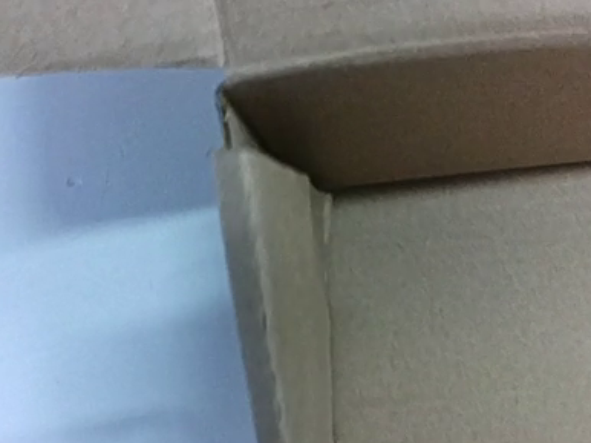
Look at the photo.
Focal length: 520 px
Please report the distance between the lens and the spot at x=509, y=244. 4.7 in.
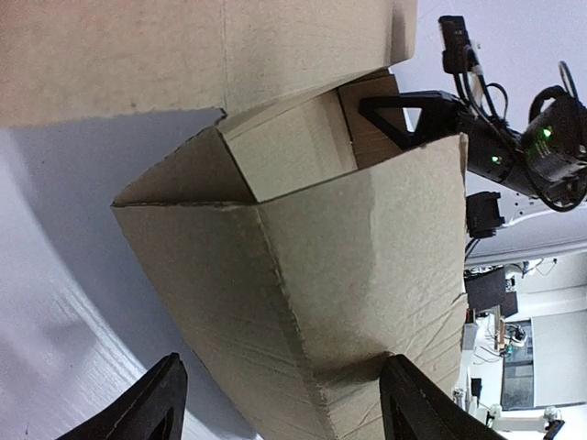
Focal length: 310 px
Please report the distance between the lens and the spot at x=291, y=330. 2.9 in.
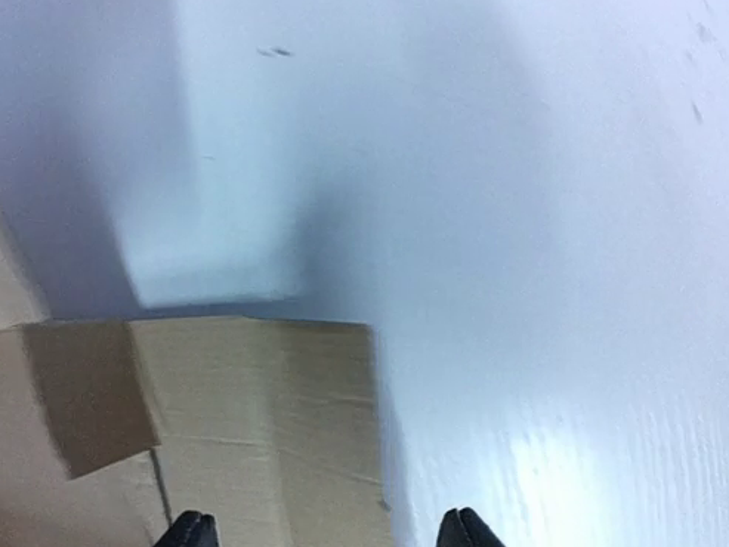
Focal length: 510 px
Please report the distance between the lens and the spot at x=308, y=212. 7.7 in.
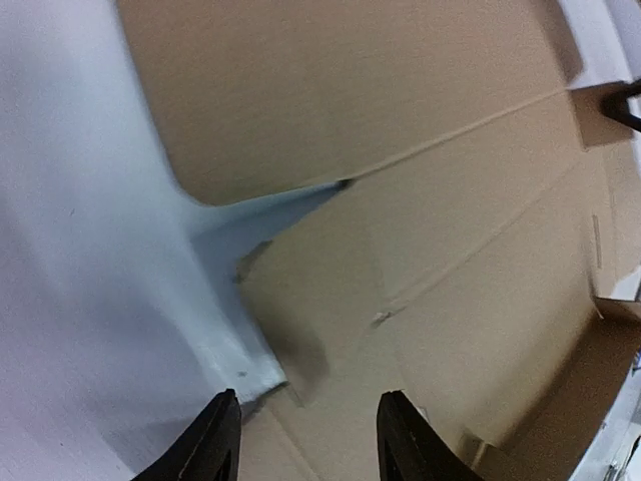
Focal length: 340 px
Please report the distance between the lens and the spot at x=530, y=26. 7.8 in.
